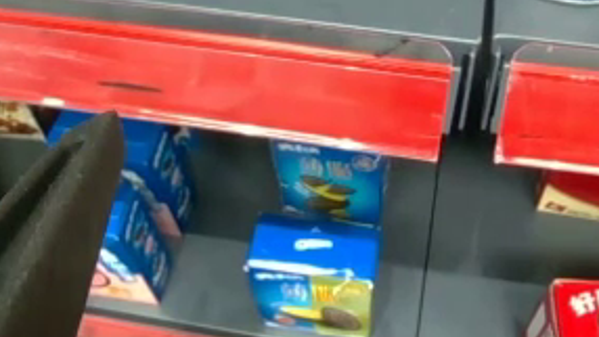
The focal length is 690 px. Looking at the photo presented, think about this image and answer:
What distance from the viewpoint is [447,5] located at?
0.259m

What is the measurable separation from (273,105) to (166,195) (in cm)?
36.8

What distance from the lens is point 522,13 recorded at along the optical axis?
25.1 centimetres

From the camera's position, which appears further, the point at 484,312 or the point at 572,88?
the point at 484,312

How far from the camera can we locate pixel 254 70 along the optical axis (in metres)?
0.270

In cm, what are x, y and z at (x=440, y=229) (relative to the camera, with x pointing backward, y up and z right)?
(-64.3, -5.7, 13.6)

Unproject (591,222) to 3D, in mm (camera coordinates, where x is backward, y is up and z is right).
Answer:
(-629, -51, 278)

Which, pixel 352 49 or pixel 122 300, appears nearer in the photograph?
pixel 352 49

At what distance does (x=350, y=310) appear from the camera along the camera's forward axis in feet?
1.837

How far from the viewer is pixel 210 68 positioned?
0.274 m

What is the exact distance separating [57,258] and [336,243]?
43.9 centimetres

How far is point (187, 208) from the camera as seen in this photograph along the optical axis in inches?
26.43

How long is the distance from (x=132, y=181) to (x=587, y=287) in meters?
0.372

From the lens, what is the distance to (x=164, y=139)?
0.611 meters

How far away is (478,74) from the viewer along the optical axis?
25.8 cm

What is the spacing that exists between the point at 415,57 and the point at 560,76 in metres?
0.053

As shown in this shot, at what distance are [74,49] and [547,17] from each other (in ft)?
0.617

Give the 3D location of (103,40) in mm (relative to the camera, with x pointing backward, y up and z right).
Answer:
(-277, 51, -78)

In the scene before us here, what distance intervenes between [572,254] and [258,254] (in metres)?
0.298

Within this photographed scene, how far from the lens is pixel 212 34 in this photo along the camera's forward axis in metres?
0.270

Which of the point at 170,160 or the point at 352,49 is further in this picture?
the point at 170,160
